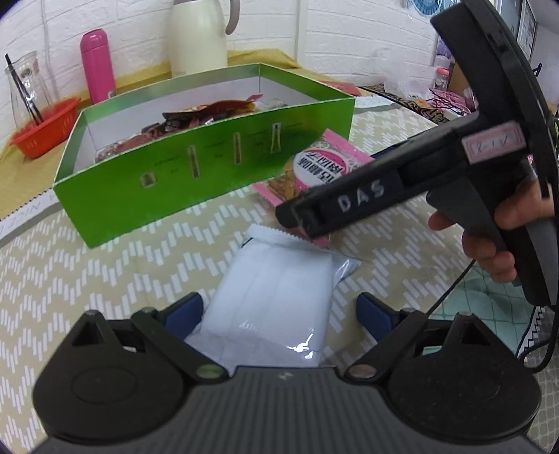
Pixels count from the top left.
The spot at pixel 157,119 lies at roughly thirty-two centimetres from the camera.
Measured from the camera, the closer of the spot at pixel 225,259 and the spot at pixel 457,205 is the spot at pixel 457,205.
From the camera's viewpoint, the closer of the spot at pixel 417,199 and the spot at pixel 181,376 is the spot at pixel 181,376.
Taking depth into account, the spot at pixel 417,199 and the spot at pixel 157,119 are thirty-five centimetres apart.
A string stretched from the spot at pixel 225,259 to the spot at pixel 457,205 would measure fifteen centimetres.
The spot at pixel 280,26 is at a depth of fifty-seven centimetres.
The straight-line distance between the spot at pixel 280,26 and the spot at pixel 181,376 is eighty centimetres.
